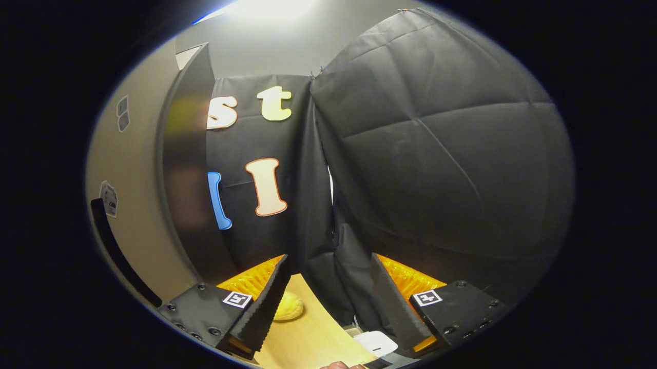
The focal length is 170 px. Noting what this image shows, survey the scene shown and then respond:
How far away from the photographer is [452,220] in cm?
29.9

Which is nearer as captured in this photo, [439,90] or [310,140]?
[439,90]

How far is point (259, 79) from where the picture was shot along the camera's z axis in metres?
0.74

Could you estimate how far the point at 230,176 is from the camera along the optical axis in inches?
26.58

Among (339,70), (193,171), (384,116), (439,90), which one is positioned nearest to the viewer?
(439,90)

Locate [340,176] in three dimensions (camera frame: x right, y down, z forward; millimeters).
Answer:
(49, -63, 740)

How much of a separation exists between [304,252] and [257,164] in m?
0.61

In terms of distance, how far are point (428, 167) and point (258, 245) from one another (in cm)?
81.7

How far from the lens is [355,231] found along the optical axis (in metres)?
0.77

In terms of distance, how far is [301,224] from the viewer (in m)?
0.87

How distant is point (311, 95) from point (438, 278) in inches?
46.43

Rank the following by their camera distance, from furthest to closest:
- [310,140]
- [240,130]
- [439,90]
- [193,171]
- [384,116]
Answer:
[310,140], [240,130], [384,116], [193,171], [439,90]

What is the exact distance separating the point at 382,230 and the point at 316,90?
899 mm

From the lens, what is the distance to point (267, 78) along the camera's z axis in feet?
2.52

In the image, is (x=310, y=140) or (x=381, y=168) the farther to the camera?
(x=310, y=140)

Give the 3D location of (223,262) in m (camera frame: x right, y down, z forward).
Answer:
(-0.375, 0.296, 0.439)

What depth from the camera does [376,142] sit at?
480 mm

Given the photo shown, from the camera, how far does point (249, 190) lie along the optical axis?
72.5 cm

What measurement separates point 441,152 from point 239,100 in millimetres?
961

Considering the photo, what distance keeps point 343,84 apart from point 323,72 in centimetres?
35.2

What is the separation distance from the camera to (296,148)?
2.827 ft

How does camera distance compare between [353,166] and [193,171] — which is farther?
[353,166]

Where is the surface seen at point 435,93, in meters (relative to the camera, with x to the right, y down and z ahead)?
(0.253, -0.259, 0.270)
